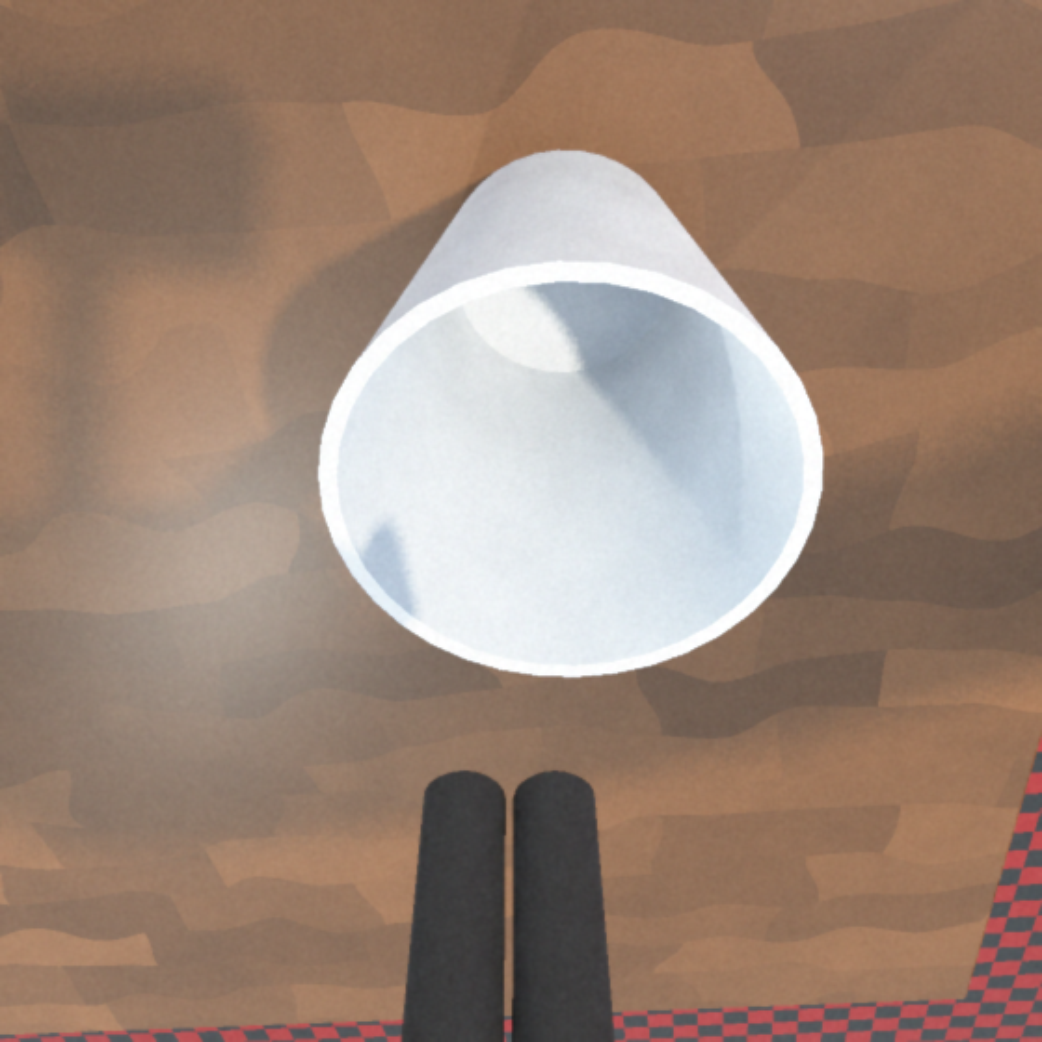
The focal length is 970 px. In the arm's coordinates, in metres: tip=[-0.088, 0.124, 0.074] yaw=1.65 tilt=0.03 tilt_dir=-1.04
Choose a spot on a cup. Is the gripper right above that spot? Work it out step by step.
Cup: pixel (570, 434)
Where the gripper would land: (532, 243)
Offset right in the picture ≈ 0.011 m
Offset up in the picture ≈ -0.040 m
Picture right, in the arm's axes = (cos(yaw), sin(yaw)) = (cos(1.65), sin(1.65)) = (-0.079, 0.997)
Picture up, in the arm's axes = (-sin(yaw), cos(yaw)) = (-0.997, -0.079)
Move = offset right × picture right + offset up × picture up = 0.011 × (-0.079, 0.997) + (-0.040) × (-0.997, -0.079) = (0.039, 0.014) m
New position = tip + move = (-0.088, 0.124) + (0.039, 0.014) = (-0.049, 0.138) m
Length of the move = √(0.039² + 0.014²) = 0.041 m
Lined up (within 0.02 m)? 0.041 ≥ 0.02, so no
